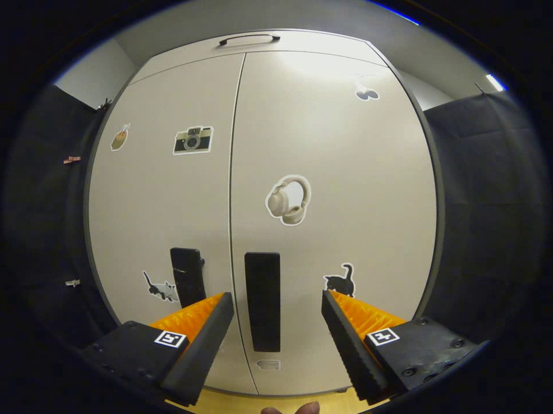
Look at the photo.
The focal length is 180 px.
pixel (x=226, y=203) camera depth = 16.6 cm.
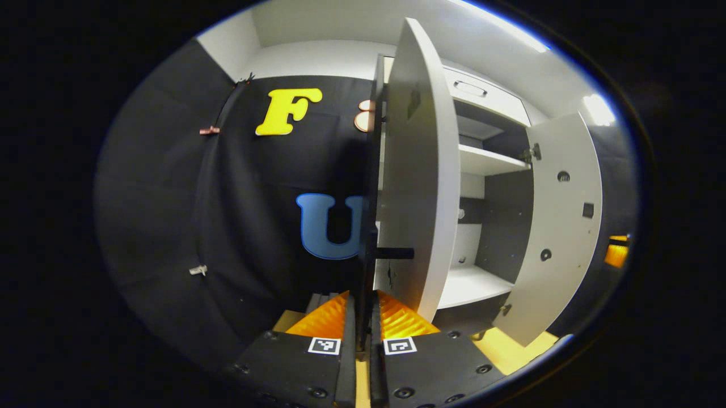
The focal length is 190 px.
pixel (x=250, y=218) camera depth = 31.3 cm.
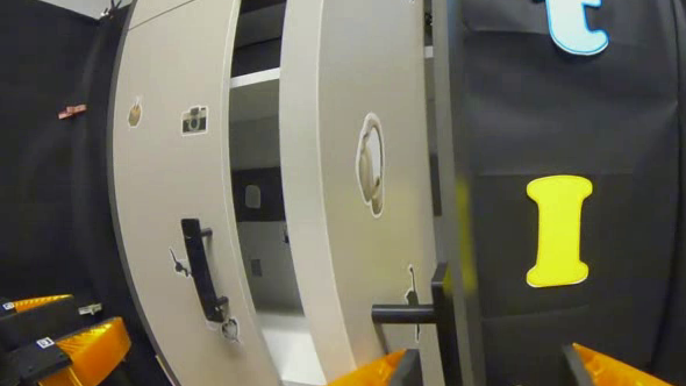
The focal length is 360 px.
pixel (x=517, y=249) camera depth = 62.1 cm.
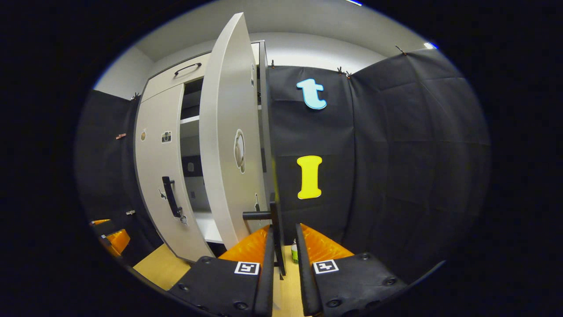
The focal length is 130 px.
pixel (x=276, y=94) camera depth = 56.5 cm.
